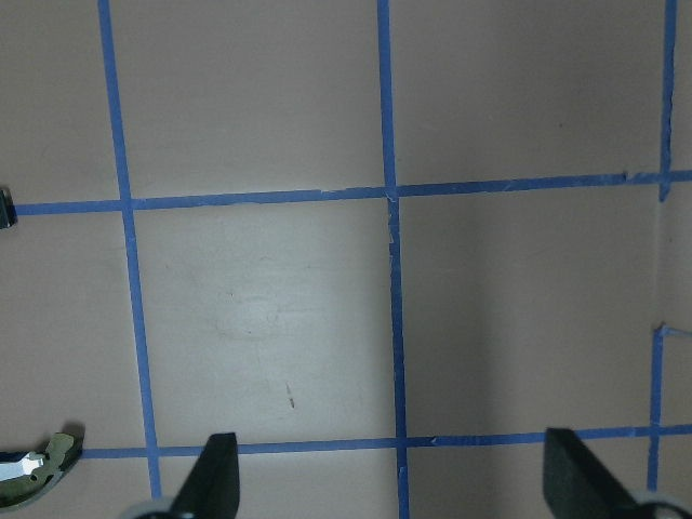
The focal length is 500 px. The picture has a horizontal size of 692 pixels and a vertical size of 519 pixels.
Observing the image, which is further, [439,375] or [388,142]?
[439,375]

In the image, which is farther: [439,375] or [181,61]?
[439,375]

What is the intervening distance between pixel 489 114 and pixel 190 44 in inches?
10.49

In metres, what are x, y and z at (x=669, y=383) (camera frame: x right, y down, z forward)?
(0.302, 0.115, 0.471)

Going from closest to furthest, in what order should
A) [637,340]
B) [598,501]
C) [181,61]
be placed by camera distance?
1. [598,501]
2. [181,61]
3. [637,340]

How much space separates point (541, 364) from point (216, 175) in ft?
1.136

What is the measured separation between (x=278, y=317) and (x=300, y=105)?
192 mm

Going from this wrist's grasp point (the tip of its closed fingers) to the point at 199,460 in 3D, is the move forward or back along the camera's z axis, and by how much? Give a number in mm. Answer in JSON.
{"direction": "back", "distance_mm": 32}

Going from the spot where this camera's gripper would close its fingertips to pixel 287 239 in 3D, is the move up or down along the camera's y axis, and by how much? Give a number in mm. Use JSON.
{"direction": "up", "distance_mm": 78}

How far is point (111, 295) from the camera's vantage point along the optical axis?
0.466m

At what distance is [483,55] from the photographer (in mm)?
432

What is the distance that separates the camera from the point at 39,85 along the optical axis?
17.36 inches

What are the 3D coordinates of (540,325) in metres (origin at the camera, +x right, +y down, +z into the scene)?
(0.177, 0.060, 0.465)

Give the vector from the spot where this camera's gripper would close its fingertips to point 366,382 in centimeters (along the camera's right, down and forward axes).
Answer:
(0.4, 5.7, 31.5)

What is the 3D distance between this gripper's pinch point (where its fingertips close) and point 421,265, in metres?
0.308

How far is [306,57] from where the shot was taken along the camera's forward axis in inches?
17.11

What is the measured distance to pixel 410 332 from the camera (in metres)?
0.468

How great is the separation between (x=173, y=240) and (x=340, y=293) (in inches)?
6.29

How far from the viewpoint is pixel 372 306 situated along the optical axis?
0.465 metres

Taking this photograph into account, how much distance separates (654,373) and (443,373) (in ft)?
0.649

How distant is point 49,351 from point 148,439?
126 millimetres

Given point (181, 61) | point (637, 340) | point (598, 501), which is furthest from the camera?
point (637, 340)

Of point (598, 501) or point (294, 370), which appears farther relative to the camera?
point (294, 370)

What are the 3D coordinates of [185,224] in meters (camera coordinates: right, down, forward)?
(-0.149, -0.034, 0.456)

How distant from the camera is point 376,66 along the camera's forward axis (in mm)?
435

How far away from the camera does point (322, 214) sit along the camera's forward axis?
0.453m

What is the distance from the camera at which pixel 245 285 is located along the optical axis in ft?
1.521
